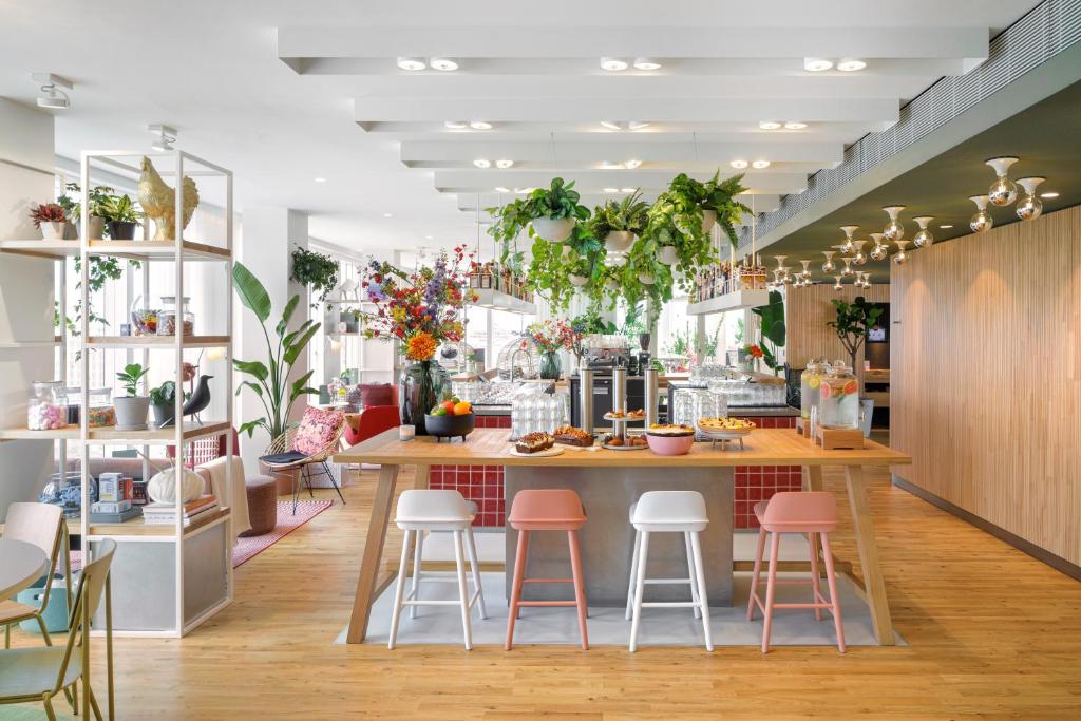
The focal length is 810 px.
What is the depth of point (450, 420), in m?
4.258
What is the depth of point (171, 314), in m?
4.129
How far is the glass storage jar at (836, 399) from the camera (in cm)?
414.1
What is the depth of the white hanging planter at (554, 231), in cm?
452.7
